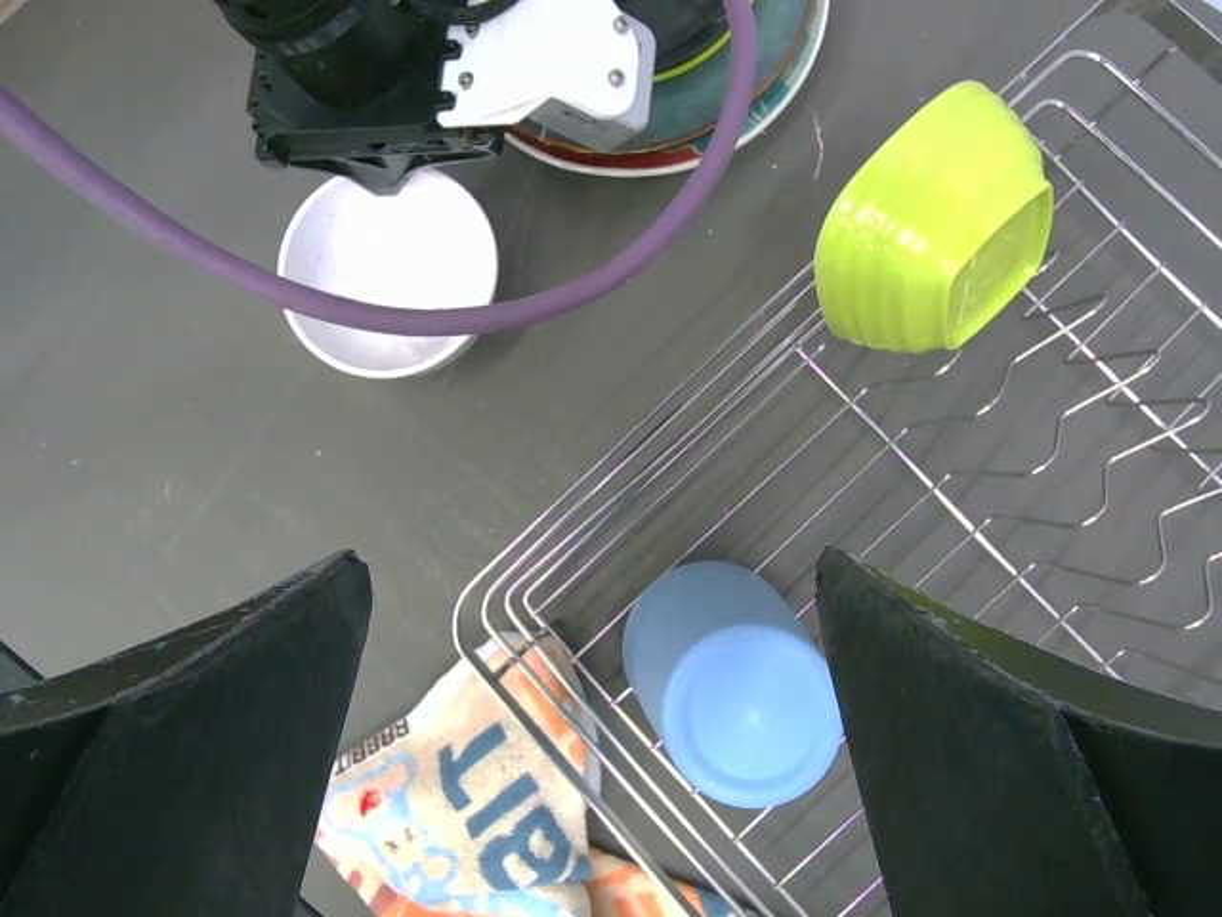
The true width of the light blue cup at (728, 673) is 2 in.
